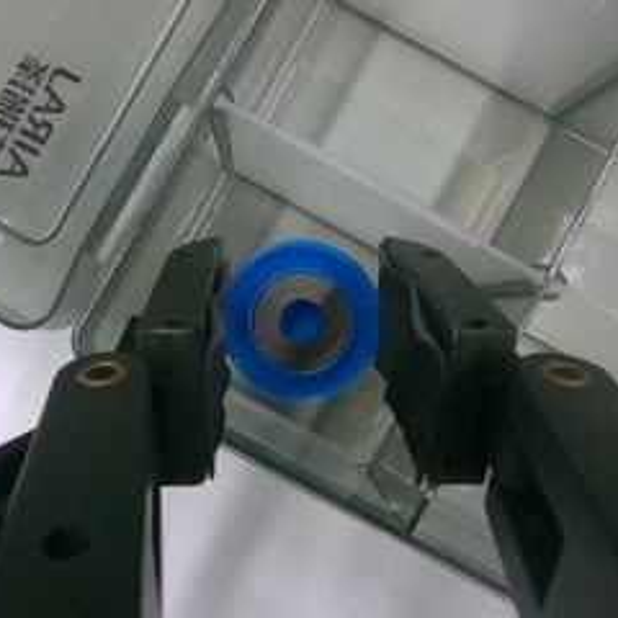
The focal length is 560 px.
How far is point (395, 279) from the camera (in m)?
0.093
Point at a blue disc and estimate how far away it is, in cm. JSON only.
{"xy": [299, 305], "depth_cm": 9.5}
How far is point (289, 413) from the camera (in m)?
0.133
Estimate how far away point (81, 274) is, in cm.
9.9
